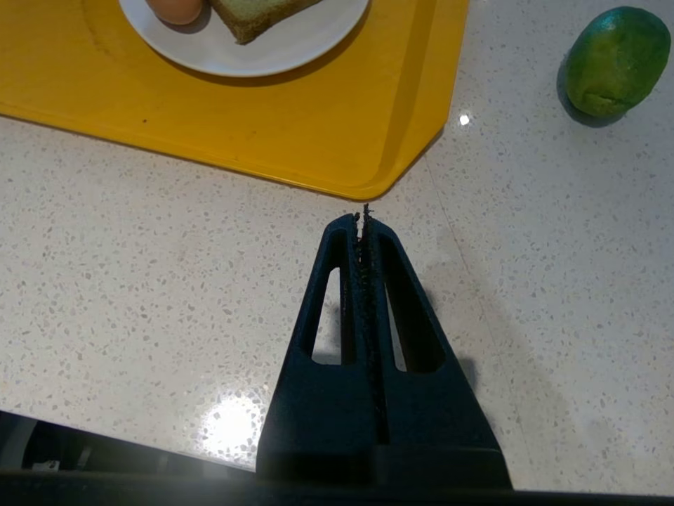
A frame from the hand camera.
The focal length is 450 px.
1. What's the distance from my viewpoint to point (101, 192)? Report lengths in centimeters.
31.3cm.
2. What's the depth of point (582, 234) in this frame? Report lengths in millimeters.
338mm.
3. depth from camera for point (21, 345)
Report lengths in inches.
11.2in.
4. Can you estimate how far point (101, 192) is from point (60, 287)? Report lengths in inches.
2.8in.
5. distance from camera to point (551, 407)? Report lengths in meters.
0.305m.
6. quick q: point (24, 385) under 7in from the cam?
No.
